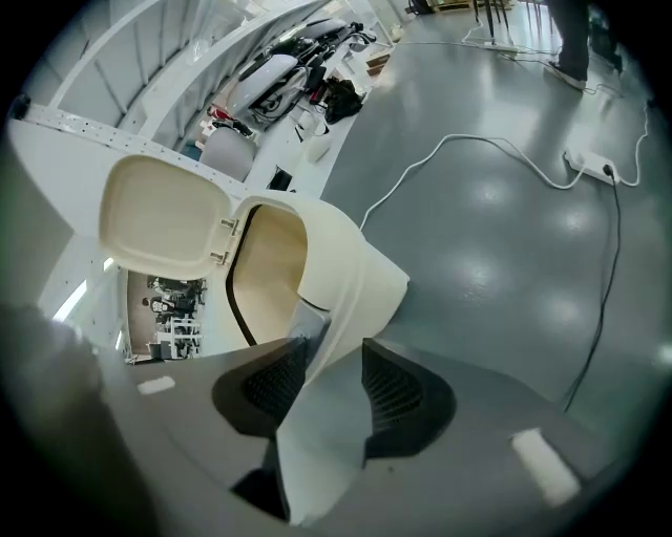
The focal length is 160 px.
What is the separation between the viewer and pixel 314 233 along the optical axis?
0.365ft

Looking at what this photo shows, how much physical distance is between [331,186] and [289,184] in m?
0.649

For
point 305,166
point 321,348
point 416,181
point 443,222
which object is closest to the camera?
point 321,348

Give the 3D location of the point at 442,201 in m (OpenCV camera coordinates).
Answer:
(0.246, -0.147, 0.320)

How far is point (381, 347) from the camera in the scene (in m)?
0.078

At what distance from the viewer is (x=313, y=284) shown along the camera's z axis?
4.19 inches

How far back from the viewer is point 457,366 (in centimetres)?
23.5

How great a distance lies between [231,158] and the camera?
0.487 m

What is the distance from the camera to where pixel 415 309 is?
0.319 meters

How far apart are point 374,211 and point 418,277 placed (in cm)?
22.9

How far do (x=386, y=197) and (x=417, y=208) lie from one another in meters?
0.100

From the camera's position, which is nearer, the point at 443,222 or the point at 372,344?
the point at 372,344

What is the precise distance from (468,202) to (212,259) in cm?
50.7

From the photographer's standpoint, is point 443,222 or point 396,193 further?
point 396,193

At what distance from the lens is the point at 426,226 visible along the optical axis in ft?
1.107

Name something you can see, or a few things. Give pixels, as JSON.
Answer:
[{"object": "lid", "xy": [162, 215]}]

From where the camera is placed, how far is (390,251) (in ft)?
1.276

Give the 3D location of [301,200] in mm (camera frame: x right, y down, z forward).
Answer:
(-30, -54, 129)
